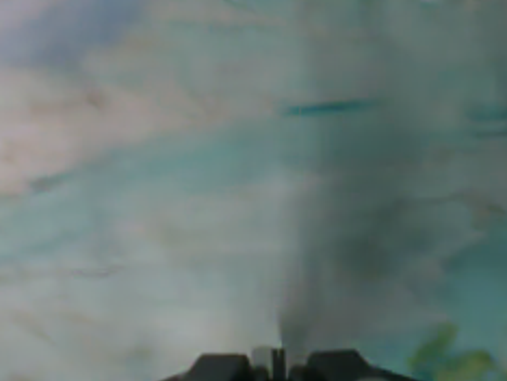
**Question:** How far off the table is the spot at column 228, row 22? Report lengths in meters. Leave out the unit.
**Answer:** 0.000

